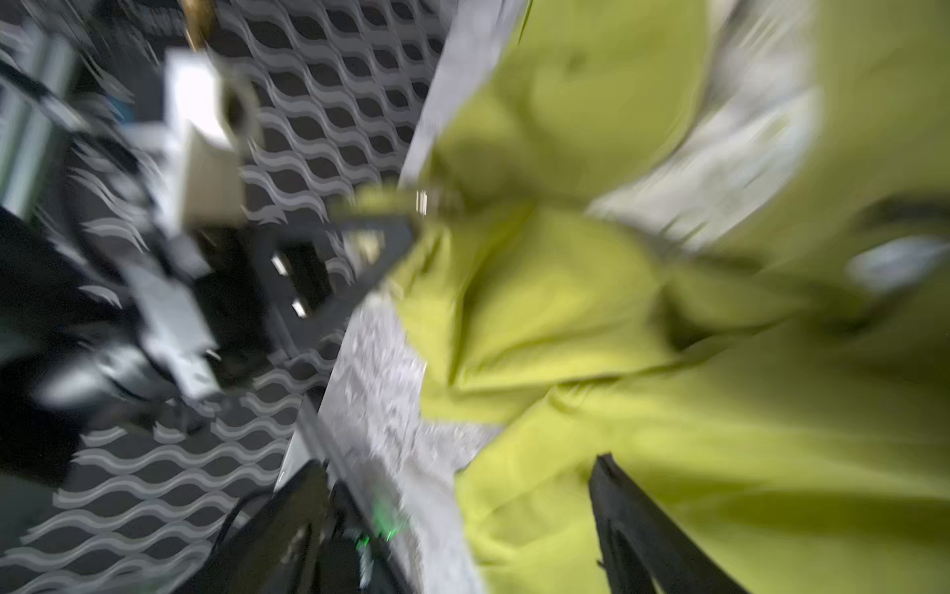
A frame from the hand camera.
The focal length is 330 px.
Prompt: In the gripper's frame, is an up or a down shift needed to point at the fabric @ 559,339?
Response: Down

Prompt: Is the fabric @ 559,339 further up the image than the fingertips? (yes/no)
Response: Yes

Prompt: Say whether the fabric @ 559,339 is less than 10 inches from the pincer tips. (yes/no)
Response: Yes

